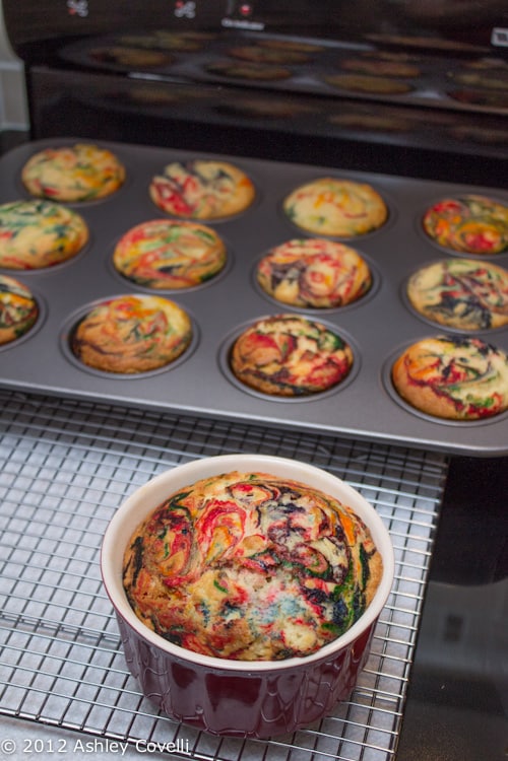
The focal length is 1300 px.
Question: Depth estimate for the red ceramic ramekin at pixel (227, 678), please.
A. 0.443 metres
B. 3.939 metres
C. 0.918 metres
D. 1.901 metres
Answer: A

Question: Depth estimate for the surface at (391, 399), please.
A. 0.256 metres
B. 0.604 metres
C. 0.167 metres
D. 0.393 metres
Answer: B

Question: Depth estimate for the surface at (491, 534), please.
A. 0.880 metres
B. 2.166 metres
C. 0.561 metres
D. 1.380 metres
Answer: C

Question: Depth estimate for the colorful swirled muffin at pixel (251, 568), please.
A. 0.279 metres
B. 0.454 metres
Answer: B

